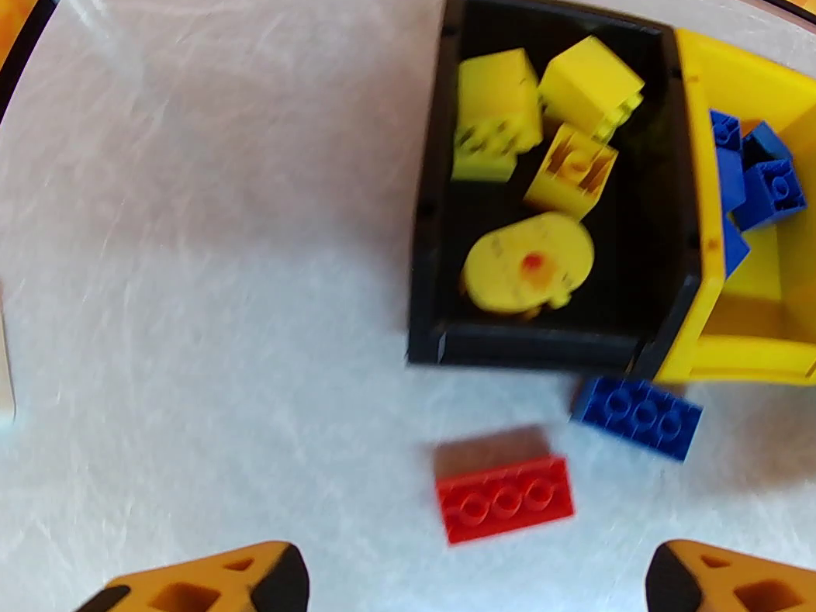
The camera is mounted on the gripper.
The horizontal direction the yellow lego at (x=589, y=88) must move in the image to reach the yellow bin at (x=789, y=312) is right.
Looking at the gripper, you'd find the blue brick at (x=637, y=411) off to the right in this shot.
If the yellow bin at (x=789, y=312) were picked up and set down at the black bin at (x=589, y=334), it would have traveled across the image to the left.
